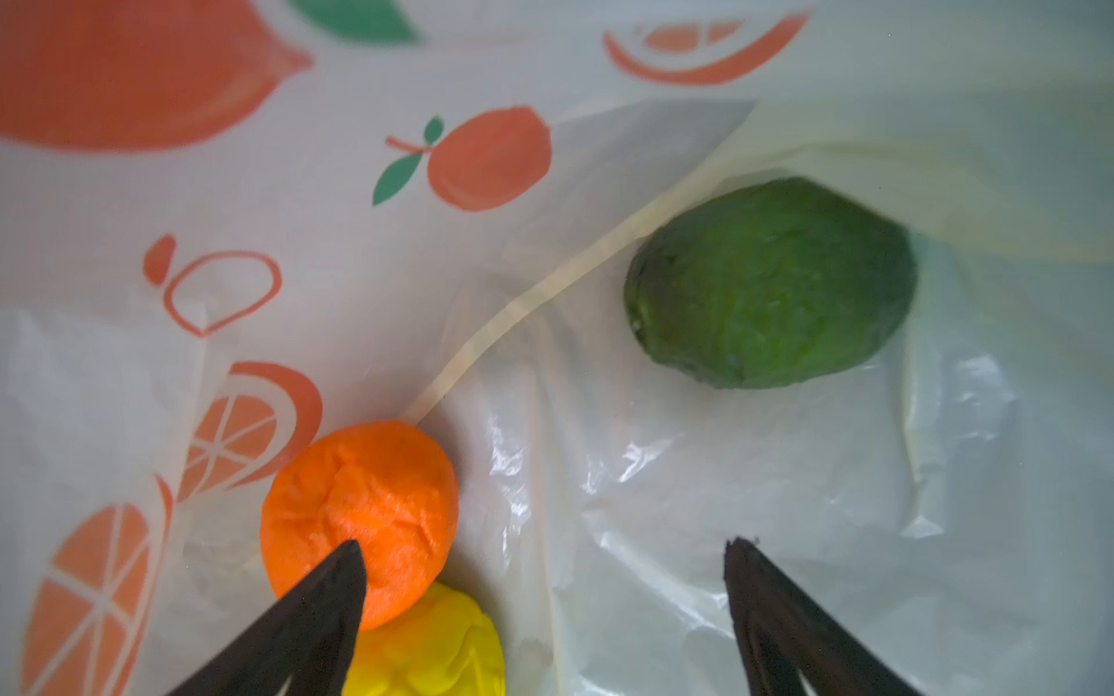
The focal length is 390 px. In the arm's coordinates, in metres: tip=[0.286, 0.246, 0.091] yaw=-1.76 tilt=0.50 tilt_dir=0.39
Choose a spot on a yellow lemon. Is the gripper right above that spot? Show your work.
Yellow lemon: at (431, 653)
Spot straight below the gripper: (592, 452)
Gap right in the image ≈ -0.055 m
Gap up in the image ≈ -0.067 m
Image right, in the arm's axes = (cos(yaw), sin(yaw)) = (cos(-1.76), sin(-1.76)) = (-0.188, -0.982)
Image up, in the arm's axes = (-sin(yaw), cos(yaw)) = (0.982, -0.188)
Move = gap right · image right + gap up · image up = -0.055 · (-0.188, -0.982) + (-0.067) · (0.982, -0.188) = (-0.055, 0.067) m
Goal = tip + move = (0.286, 0.246) + (-0.055, 0.067) = (0.231, 0.313) m
Length of the move = √((-0.055)² + 0.067²) = 0.087 m
Lined up (within 0.02 m)? 0.087 ≥ 0.02, so no
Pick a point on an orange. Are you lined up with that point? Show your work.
Orange: at (369, 486)
Spot straight below the gripper: (592, 452)
Gap right in the image ≈ -0.070 m
Gap up in the image ≈ -0.001 m
Image right, in the arm's axes = (cos(yaw), sin(yaw)) = (cos(-1.76), sin(-1.76)) = (-0.188, -0.982)
Image up, in the arm's axes = (-sin(yaw), cos(yaw)) = (0.982, -0.188)
Move = gap right · image right + gap up · image up = -0.070 · (-0.188, -0.982) + (-0.001) · (0.982, -0.188) = (0.012, 0.069) m
Goal = tip + move = (0.286, 0.246) + (0.012, 0.069) = (0.298, 0.315) m
Length of the move = √(0.012² + 0.069²) = 0.070 m
Lined up (within 0.02 m)? 0.070 ≥ 0.02, so no
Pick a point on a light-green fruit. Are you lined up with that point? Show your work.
Light-green fruit: at (767, 291)
Spot straight below the gripper: (592, 452)
Gap right in the image ≈ 0.054 m
Gap up in the image ≈ 0.061 m
Image right, in the arm's axes = (cos(yaw), sin(yaw)) = (cos(-1.76), sin(-1.76)) = (-0.188, -0.982)
Image up, in the arm's axes = (-sin(yaw), cos(yaw)) = (0.982, -0.188)
Move = gap right · image right + gap up · image up = 0.054 · (-0.188, -0.982) + 0.061 · (0.982, -0.188) = (0.050, -0.064) m
Goal = tip + move = (0.286, 0.246) + (0.050, -0.064) = (0.336, 0.182) m
Length of the move = √(0.050² + (-0.064)²) = 0.081 m
Lined up (within 0.02 m)? 0.081 ≥ 0.02, so no
